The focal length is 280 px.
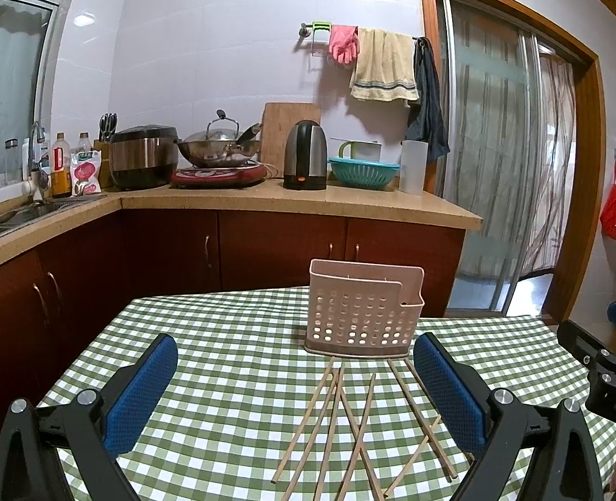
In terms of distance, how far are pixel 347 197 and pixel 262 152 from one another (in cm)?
56.0

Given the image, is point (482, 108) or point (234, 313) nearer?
point (234, 313)

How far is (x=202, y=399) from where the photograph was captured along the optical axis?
331 mm

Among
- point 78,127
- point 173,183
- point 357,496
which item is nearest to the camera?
point 357,496

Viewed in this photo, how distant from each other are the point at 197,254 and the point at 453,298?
1626 millimetres

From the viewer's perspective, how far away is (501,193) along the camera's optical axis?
4.847 feet

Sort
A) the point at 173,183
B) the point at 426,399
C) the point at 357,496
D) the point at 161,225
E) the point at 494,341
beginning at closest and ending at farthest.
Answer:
the point at 357,496
the point at 426,399
the point at 494,341
the point at 161,225
the point at 173,183

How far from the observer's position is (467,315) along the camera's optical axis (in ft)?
5.40

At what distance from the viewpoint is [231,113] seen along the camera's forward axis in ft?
3.89

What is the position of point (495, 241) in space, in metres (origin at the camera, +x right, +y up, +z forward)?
(1.226, 0.068, 1.569)

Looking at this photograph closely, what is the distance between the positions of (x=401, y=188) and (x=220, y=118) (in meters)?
0.73

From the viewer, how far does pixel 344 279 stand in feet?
1.30

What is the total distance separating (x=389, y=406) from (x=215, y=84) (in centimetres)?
139.5

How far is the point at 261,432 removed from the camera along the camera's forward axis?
0.965 feet

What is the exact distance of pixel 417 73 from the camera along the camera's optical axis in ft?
3.33

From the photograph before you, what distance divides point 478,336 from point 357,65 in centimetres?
109.7

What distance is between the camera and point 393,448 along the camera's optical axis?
27.4 centimetres

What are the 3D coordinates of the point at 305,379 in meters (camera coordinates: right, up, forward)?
(-0.002, -0.191, 0.392)

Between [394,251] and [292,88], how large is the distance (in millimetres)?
870

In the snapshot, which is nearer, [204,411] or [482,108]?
[204,411]

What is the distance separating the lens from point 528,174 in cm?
130.4

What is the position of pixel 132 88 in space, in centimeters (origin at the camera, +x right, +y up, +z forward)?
(-93.0, 88.4, 113.3)
